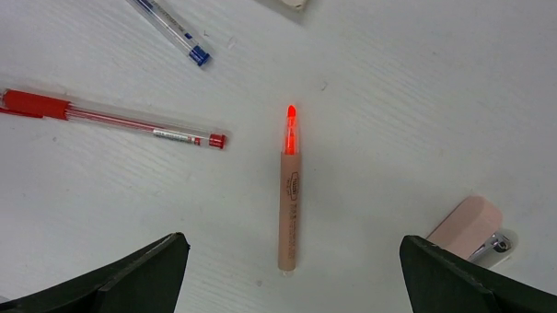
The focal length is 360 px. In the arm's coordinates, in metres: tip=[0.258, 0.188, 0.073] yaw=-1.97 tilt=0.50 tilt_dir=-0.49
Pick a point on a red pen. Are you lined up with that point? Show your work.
Red pen: at (21, 103)
Where the gripper would land: (287, 188)
Error right in the image ≈ -0.136 m
Error up in the image ≈ 0.051 m
Image right, in the arm's axes = (cos(yaw), sin(yaw)) = (cos(-1.97), sin(-1.97)) = (-0.389, -0.921)
Image up, in the arm's axes = (-sin(yaw), cos(yaw)) = (0.921, -0.389)
Move = error right × image right + error up × image up = -0.136 × (-0.389, -0.921) + 0.051 × (0.921, -0.389) = (0.100, 0.105) m
Target = tip + move = (0.258, 0.188) + (0.100, 0.105) = (0.358, 0.293) m
Distance to move = √(0.100² + 0.105²) = 0.145 m
Lined up (within 0.02 m)? 0.145 ≥ 0.02, so no
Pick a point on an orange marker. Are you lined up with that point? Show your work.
Orange marker: at (291, 152)
Where the gripper would land: (287, 188)
Error right in the image ≈ 0.003 m
Error up in the image ≈ 0.021 m
Image right, in the arm's axes = (cos(yaw), sin(yaw)) = (cos(-1.97), sin(-1.97)) = (-0.389, -0.921)
Image up, in the arm's axes = (-sin(yaw), cos(yaw)) = (0.921, -0.389)
Move = error right × image right + error up × image up = 0.003 × (-0.389, -0.921) + 0.021 × (0.921, -0.389) = (0.018, -0.011) m
Target = tip + move = (0.258, 0.188) + (0.018, -0.011) = (0.276, 0.177) m
Distance to move = √(0.018² + (-0.011)²) = 0.021 m
Lined up (within 0.02 m)? 0.021 ≥ 0.02, so no
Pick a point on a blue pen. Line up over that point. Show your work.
Blue pen: at (175, 28)
Where the gripper would land: (287, 188)
Error right in the image ≈ -0.054 m
Error up in the image ≈ 0.086 m
Image right, in the arm's axes = (cos(yaw), sin(yaw)) = (cos(-1.97), sin(-1.97)) = (-0.389, -0.921)
Image up, in the arm's axes = (-sin(yaw), cos(yaw)) = (0.921, -0.389)
Move = error right × image right + error up × image up = -0.054 × (-0.389, -0.921) + 0.086 × (0.921, -0.389) = (0.100, 0.016) m
Target = tip + move = (0.258, 0.188) + (0.100, 0.016) = (0.358, 0.204) m
Distance to move = √(0.100² + 0.016²) = 0.101 m
Lined up to begin with (within 0.02 m)? 0.101 ≥ 0.02, so no
